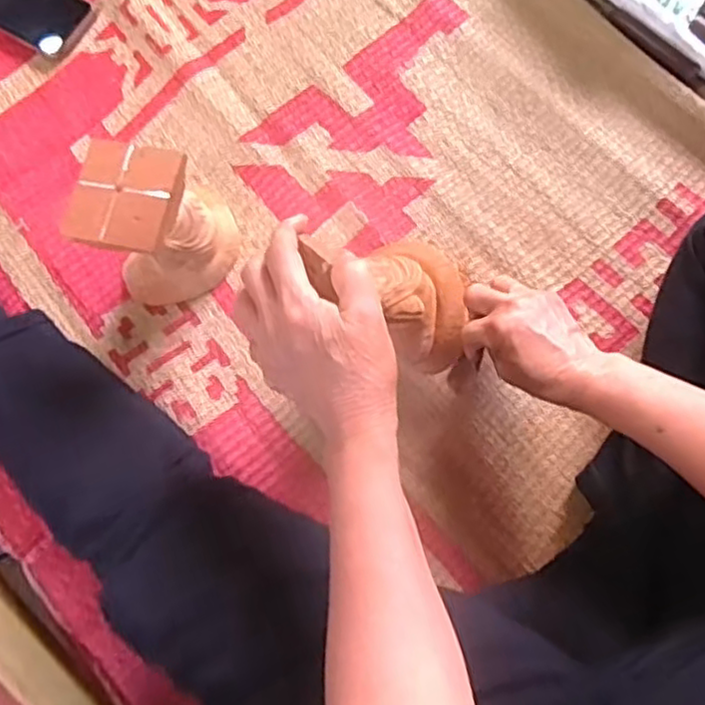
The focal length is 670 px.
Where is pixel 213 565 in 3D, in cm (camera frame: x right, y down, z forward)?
(-8.5, 13.6, 50.4)

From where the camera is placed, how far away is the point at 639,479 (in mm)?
516

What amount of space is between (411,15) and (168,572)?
1.774 ft

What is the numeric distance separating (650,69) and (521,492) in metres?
0.41

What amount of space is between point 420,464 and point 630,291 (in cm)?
24.2

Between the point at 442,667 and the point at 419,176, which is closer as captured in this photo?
the point at 442,667

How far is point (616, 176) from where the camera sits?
0.59 m

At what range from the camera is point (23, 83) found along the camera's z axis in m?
0.73

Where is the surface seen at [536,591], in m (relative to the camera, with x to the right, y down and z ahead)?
(0.142, 0.176, 0.530)

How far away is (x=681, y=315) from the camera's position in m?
0.49

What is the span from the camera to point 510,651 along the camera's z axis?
475 mm

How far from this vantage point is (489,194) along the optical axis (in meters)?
0.62

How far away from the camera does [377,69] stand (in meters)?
0.66

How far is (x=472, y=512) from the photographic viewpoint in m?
0.59

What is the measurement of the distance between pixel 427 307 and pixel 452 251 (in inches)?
4.32

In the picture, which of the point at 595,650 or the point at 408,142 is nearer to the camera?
the point at 595,650

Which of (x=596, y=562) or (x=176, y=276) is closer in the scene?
(x=596, y=562)

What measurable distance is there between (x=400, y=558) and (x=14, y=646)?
39.0 centimetres

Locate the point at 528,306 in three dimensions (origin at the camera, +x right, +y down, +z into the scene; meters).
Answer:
(0.136, -0.035, 0.503)

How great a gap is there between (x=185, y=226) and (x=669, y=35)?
1.547ft

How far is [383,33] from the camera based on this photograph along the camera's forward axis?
663 millimetres

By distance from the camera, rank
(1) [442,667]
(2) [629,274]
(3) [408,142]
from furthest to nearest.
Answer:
(3) [408,142]
(2) [629,274]
(1) [442,667]

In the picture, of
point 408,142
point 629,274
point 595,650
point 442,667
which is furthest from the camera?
point 408,142
